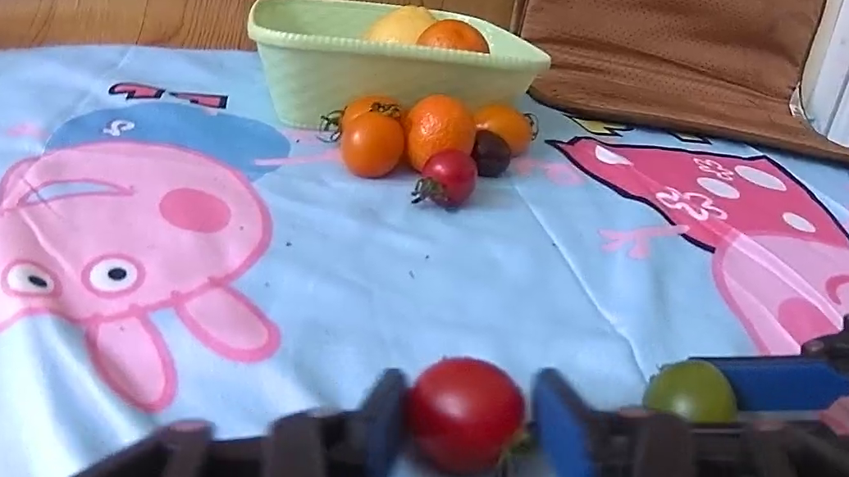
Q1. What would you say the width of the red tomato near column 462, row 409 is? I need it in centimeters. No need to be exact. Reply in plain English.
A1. The real-world width of the red tomato near column 462, row 409 is close to 3 cm.

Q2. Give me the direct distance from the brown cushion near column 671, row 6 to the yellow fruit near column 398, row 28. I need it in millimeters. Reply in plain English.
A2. distance from the brown cushion near column 671, row 6 to the yellow fruit near column 398, row 28 is roughly 339 mm

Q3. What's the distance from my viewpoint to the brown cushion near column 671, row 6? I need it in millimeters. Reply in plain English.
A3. The range from the camera to the brown cushion near column 671, row 6 is 560 mm.

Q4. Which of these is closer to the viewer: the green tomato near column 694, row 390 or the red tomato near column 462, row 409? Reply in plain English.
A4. Looking at the green tomato near column 694, row 390 and the red tomato near column 462, row 409, the camera sits closer to the red tomato.

